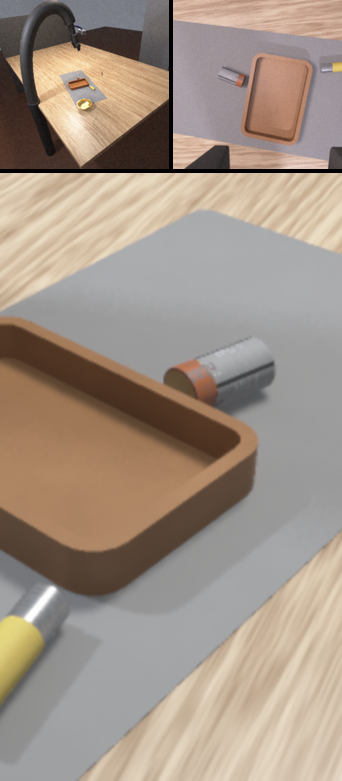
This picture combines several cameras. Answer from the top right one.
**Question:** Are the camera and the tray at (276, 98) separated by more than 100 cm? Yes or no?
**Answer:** no

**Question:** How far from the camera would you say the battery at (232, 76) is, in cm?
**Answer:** 40.6 cm

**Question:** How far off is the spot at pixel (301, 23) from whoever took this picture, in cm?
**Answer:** 40.8 cm

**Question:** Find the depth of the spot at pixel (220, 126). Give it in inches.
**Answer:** 17.5 in

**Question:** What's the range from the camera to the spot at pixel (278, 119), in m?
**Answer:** 0.427 m

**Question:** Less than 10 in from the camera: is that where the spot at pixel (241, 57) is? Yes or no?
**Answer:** no

